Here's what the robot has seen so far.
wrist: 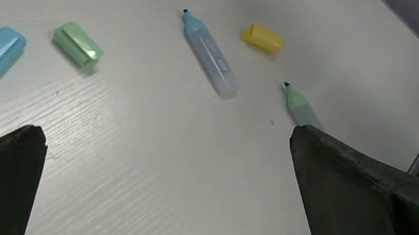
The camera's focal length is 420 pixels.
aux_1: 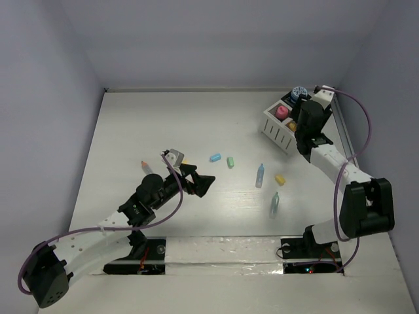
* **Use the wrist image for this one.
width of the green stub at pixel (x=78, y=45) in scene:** 1 inch
